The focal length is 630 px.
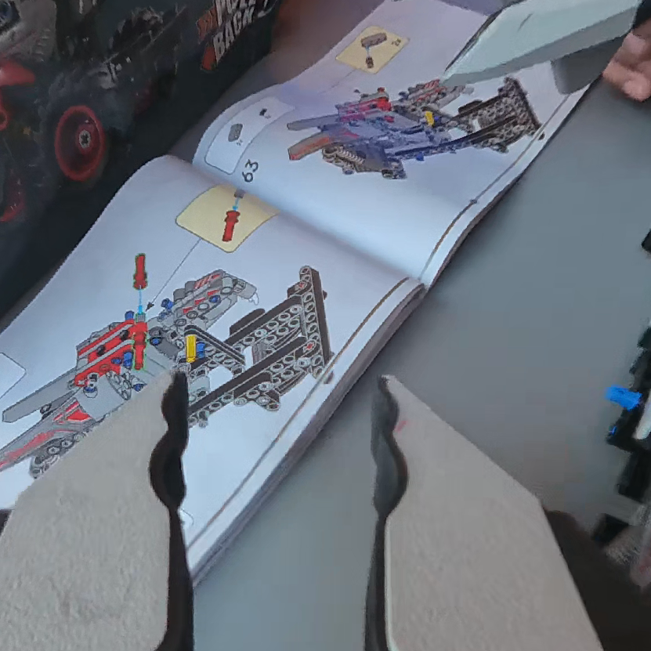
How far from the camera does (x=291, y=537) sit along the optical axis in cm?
20.4

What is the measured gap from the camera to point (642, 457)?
194 millimetres

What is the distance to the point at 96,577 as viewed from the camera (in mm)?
75

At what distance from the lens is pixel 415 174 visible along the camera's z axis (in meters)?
0.29

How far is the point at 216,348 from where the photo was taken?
234 millimetres

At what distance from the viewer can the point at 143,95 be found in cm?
28.9

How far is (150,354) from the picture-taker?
236mm

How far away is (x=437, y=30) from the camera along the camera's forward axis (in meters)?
0.38
